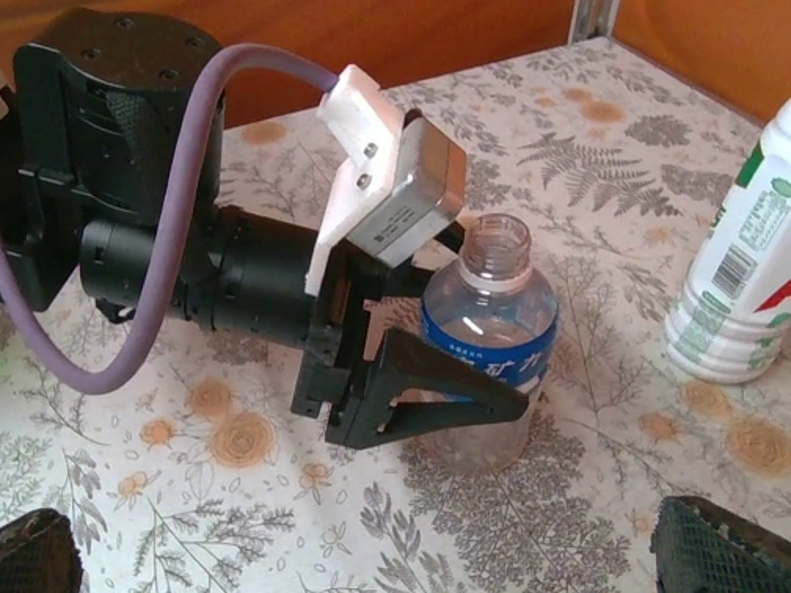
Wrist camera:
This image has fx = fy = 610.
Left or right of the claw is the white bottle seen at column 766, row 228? Right, I think.
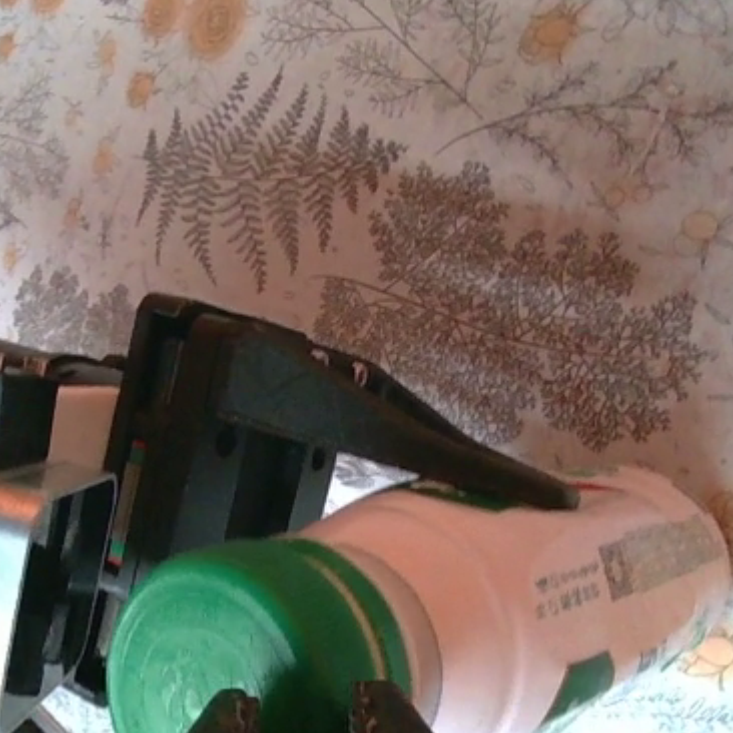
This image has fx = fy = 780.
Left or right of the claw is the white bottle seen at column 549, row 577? Right, I think.
